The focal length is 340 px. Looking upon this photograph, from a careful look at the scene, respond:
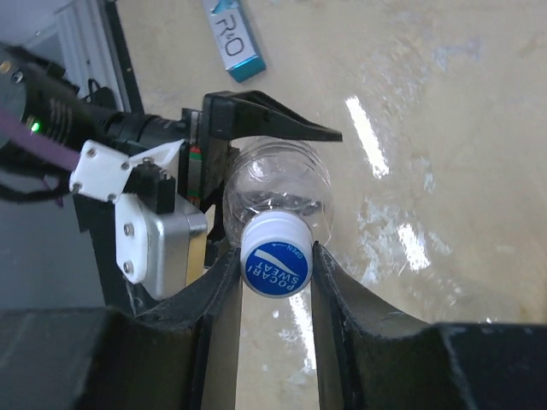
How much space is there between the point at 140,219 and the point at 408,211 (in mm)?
342

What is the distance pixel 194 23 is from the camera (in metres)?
0.529

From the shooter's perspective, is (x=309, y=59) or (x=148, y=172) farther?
(x=309, y=59)

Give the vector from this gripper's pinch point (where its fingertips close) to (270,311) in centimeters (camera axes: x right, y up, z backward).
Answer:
(-1.2, -11.6, -29.4)

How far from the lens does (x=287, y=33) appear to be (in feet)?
1.579

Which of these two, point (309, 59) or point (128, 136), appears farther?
point (309, 59)

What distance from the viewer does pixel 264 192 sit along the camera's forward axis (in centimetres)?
17.7

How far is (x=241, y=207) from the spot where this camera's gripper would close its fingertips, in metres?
0.039

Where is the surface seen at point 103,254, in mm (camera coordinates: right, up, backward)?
(-274, -68, -518)

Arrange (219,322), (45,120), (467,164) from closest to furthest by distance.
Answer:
(219,322) → (45,120) → (467,164)

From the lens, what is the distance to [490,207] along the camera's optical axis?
385mm

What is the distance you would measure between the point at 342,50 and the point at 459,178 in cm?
22.9

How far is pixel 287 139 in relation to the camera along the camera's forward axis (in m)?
0.231

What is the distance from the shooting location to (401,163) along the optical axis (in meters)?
0.418

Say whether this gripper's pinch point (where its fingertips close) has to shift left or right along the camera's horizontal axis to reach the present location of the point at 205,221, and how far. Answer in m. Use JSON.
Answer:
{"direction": "left", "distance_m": 0.034}

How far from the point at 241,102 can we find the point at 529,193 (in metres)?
0.359

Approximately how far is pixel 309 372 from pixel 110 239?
35.3cm

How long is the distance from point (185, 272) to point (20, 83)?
114 millimetres

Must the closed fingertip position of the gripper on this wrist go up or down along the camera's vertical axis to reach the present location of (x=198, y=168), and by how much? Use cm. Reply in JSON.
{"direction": "up", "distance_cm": 4.2}

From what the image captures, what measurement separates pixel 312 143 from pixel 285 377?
306mm

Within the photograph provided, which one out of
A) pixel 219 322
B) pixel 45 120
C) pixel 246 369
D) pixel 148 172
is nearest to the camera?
pixel 219 322

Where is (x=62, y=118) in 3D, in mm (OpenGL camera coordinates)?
(-115, 49, -176)

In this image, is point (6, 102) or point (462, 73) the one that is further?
point (462, 73)

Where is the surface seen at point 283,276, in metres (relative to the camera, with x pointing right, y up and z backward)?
(0.001, -0.025, -0.126)

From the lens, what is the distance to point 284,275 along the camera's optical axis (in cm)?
12.6

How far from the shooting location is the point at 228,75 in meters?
0.501

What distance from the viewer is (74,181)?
0.128 metres
